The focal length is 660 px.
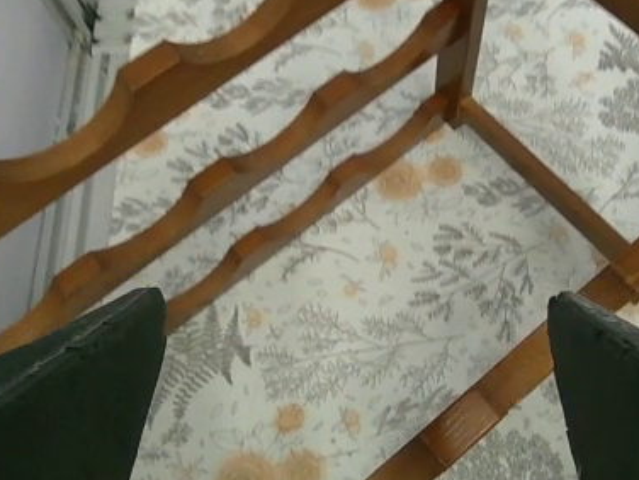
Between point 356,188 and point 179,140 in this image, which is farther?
point 179,140

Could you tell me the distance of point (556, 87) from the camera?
57.5 cm

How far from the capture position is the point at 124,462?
0.426 feet

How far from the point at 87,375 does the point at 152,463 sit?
0.42 meters

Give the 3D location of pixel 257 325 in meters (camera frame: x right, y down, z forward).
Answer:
(-0.048, 0.067, 0.524)

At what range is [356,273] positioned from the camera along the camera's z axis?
531 millimetres

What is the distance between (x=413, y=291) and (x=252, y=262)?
0.13 m

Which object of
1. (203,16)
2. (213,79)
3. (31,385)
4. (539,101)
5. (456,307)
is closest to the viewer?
(31,385)

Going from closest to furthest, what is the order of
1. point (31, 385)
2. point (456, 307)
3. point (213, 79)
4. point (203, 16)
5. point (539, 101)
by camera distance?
point (31, 385) < point (213, 79) < point (456, 307) < point (539, 101) < point (203, 16)

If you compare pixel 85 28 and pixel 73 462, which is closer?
pixel 73 462

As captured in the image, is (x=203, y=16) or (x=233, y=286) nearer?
(x=233, y=286)

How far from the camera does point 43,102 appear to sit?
646 millimetres

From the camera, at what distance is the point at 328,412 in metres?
0.49

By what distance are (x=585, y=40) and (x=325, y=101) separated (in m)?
0.31

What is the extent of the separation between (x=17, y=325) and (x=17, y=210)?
0.342 ft

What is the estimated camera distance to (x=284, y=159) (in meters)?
0.43

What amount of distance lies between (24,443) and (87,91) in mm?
631

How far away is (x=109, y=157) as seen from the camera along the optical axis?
0.33 meters

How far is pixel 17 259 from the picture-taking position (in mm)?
591

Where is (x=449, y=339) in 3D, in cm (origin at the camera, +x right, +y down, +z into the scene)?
(9.9, 7.5, 50.2)

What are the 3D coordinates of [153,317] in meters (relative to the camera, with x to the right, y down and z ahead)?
(-0.036, 0.017, 0.146)

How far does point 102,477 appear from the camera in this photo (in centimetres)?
11.9

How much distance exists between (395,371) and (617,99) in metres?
0.31
